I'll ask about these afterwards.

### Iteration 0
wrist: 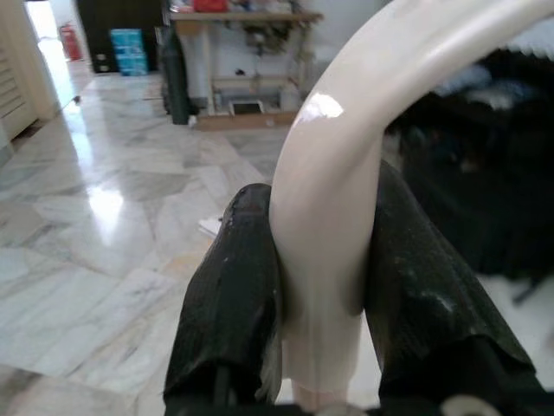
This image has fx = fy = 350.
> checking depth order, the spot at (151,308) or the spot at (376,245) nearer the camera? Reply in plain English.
The spot at (376,245), it seems.
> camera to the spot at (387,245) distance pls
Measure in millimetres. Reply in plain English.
About 63 mm.

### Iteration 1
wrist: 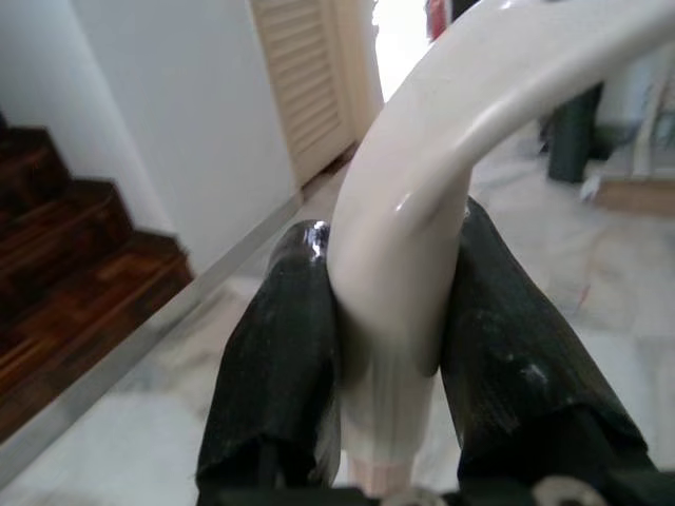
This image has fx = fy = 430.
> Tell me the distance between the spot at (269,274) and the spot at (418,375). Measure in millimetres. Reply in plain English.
I get 33 mm.
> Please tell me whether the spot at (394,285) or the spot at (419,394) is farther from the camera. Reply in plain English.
The spot at (419,394) sits farther back.
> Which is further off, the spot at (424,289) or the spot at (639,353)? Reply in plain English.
The spot at (639,353) is farther.

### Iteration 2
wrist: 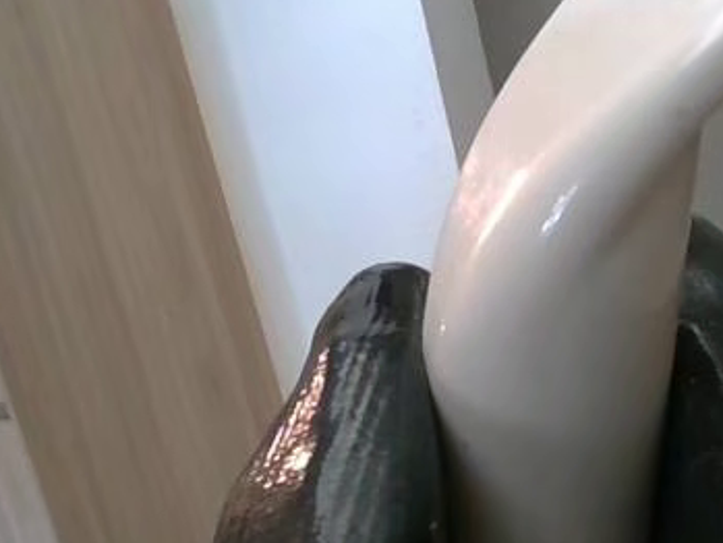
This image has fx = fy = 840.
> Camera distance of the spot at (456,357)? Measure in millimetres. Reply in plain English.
Around 64 mm.
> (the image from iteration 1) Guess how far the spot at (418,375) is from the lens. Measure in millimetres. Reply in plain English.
The camera is 77 mm from the spot at (418,375).

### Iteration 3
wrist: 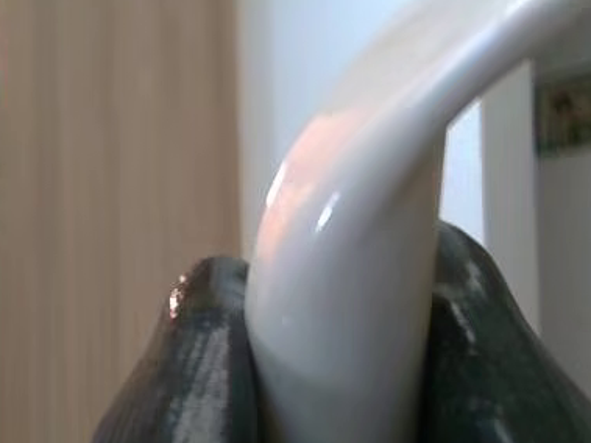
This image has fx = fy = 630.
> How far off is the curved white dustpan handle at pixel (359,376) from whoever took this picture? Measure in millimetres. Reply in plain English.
Its depth is about 64 mm.
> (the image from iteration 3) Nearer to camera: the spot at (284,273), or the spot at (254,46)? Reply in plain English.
The spot at (284,273) is closer.
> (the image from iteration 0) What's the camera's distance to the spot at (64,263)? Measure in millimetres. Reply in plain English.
Approximately 1194 mm.
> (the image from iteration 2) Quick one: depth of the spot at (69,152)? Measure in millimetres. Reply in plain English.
Somewhere near 1078 mm.
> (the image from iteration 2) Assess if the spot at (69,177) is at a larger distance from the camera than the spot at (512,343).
Yep.
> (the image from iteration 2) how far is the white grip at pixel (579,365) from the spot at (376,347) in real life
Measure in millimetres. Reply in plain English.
Around 16 mm.
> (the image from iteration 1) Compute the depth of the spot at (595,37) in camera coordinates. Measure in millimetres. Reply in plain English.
61 mm.
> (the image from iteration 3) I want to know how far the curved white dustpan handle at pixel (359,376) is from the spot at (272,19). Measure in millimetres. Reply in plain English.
approx 907 mm
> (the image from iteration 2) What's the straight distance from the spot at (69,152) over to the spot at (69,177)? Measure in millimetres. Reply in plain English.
Somewhere around 31 mm.
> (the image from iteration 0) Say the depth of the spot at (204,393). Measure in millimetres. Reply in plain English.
The camera is 62 mm from the spot at (204,393).
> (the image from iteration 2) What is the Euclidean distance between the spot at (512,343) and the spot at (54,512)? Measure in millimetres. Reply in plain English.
~1124 mm
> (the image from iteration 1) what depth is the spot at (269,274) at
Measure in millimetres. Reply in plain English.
Looks like 74 mm.
